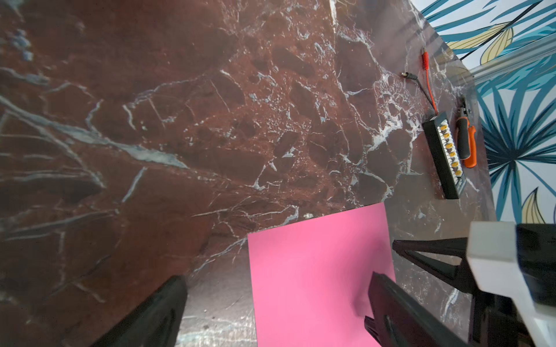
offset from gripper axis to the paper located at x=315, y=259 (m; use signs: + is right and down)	(0.035, 0.061)
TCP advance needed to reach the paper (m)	0.065
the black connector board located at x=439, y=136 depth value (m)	0.337
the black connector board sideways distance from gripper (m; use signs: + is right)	0.281
